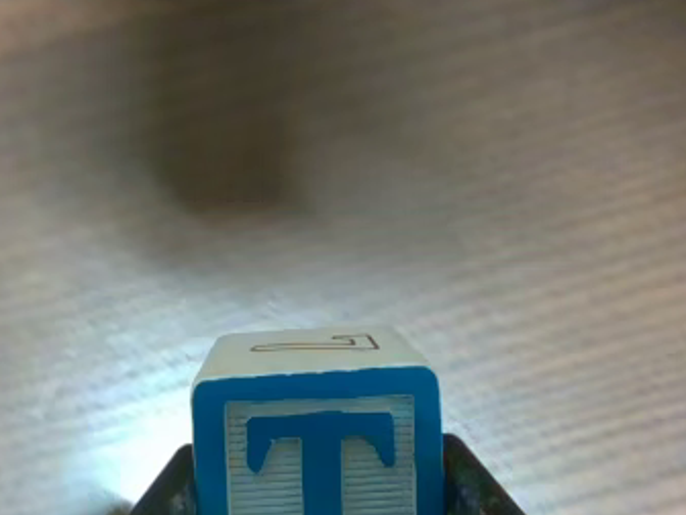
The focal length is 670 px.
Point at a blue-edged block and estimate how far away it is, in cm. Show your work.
Location: (319, 434)
Edges: (197, 476), (442, 463)
Span in the image = sqrt((442 - 197)^2 + (476 - 463)^2) = 245 px
Physical span ≈ 3.0 cm
Depth = focal length * physical span / span in the image = 670 * 3.0 / 245 = 8.2 cm
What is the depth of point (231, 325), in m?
0.166
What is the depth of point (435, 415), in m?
0.081
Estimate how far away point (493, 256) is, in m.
0.168
